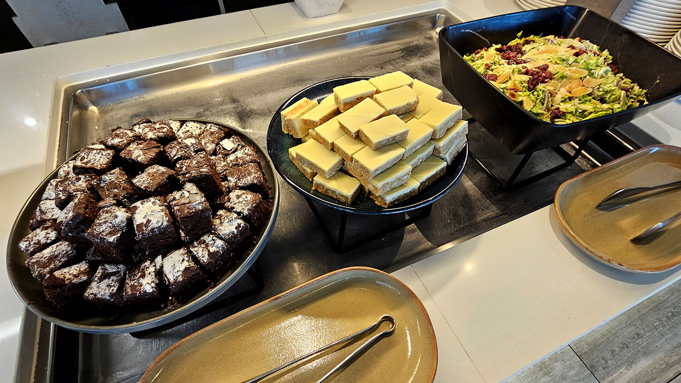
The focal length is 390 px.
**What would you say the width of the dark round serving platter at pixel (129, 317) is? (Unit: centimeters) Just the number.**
29.9

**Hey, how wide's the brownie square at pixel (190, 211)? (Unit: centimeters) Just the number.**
4.5

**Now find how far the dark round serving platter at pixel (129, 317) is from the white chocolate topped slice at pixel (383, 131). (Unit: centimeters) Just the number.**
39.0

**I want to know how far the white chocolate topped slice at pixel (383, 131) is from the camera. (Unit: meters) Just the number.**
0.545

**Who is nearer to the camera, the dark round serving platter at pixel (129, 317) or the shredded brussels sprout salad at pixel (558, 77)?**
dark round serving platter

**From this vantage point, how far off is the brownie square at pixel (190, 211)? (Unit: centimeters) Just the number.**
46.0

